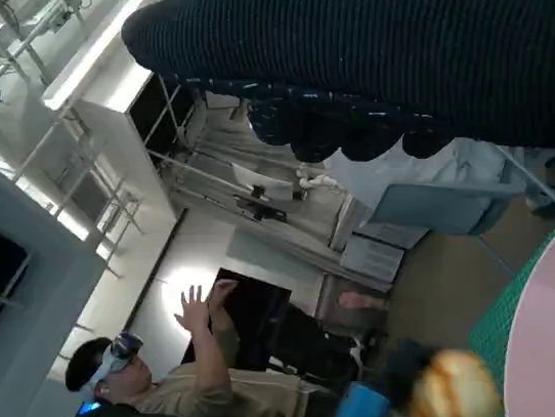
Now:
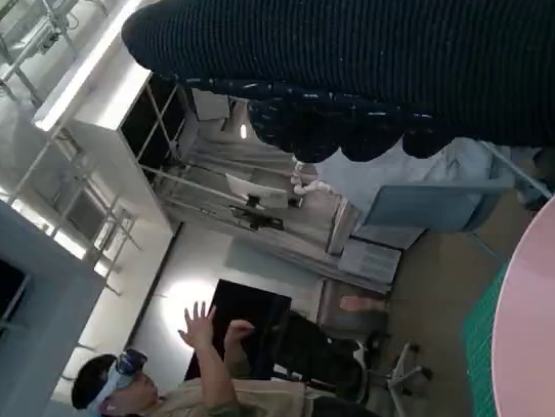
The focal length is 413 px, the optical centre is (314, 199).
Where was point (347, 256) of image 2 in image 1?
[349, 252]
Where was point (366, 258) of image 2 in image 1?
[368, 256]
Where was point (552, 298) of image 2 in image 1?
out of view
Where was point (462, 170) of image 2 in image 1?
[472, 173]
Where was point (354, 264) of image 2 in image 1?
[356, 261]
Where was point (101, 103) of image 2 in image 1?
[111, 85]
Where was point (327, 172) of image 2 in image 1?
[334, 167]
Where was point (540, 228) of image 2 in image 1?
out of view
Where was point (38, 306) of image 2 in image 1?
[38, 285]
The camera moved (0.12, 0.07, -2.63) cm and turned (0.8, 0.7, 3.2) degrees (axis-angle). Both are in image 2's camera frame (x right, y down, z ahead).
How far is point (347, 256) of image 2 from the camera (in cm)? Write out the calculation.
Match in image 1: (349, 252)
Lens distortion: small
With the camera's turn undone = (349, 252) rotated by (-0.8, -0.7, -3.2) degrees = (347, 256)
Shift in x = 347 - 347 = 0 px, too small to triangulate
Depth by eye ~ 442.8 cm
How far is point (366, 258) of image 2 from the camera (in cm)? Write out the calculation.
Match in image 1: (368, 256)
Lens distortion: small
With the camera's turn undone = (368, 256) rotated by (-0.8, -0.7, -3.2) degrees = (366, 259)
Shift in y = 259 - 258 = 1 px, too small to triangulate
Depth by eye ~ 438.1 cm
